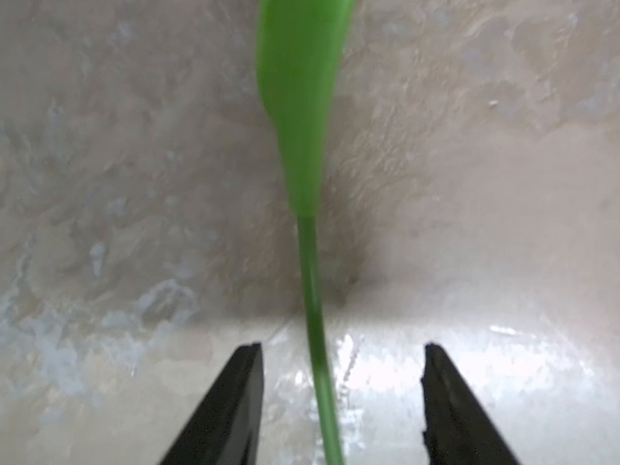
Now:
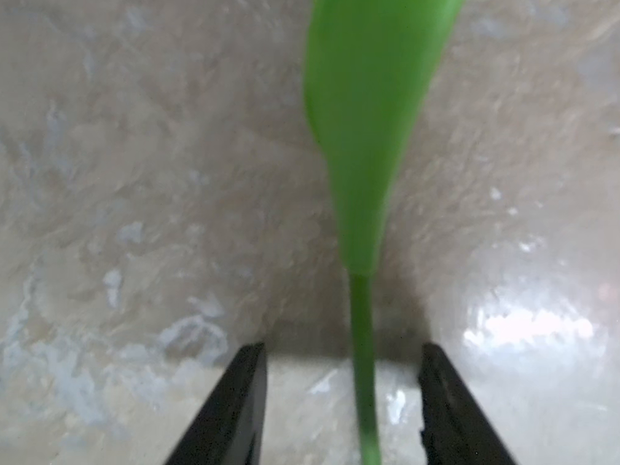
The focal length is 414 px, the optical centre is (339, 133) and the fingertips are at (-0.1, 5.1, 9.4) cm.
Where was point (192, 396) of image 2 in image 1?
[167, 358]
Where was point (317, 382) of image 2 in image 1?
[277, 333]
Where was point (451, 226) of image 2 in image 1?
[378, 184]
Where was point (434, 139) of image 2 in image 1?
[360, 115]
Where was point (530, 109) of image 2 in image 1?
[430, 88]
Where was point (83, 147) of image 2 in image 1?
[77, 135]
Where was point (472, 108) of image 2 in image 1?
[387, 90]
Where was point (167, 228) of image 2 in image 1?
[147, 201]
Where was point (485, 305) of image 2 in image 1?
[410, 250]
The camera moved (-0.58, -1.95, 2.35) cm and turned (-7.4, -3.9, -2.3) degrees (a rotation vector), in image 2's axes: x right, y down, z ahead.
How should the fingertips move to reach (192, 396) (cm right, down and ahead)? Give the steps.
In image 1: (167, 358)
Lens distortion: small
Corrected for the turn = (167, 358) rotated by (7.4, 3.9, 2.3) degrees = (201, 283)
Shift in y = 283 - 396 = -113 px
Pixels from centre = 283 - 133 = 150 px
Depth = (focal length * move down - pixels from centre * move ahead) / shift = (414 * (-1.95) - 150 * 2.35) / (-113) = (-807.3 - 352.5) / (-113) = -1159.8 / (-113) = 10.3 cm
Right of the camera ~ -3.6 cm
Down from the camera ~ 6.1 cm
From the fingertips = (right, down, depth) - fingertips = (-3.6, 6.1, 10.3) - (-0.1, 5.1, 9.4) = (-3.5, 1.0, 0.9) cm
Between the fingers? maybe
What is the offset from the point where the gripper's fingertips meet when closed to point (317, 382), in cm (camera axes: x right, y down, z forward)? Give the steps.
In image 1: (277, 333)
Lens distortion: small
Corrected for the turn = (277, 333) rotated by (7.4, 3.9, 2.3) degrees = (302, 267)
Shift in y = 267 - 382 = -115 px
Pixels from centre = 267 - 133 = 134 px
Depth = (focal length * move down - pixels from centre * move ahead) / shift = (414 * (-1.95) - 134 * 2.35) / (-115) = (-807.3 - 314.9) / (-115) = -1122.2 / (-115) = 9.8 cm
Right of the camera ~ -0.5 cm
Down from the camera ~ 5.5 cm
From the fingertips = (right, down, depth) - fingertips = (-0.5, 5.5, 9.8) - (-0.1, 5.1, 9.4) = (-0.4, 0.4, 0.4) cm
Between the fingers? yes
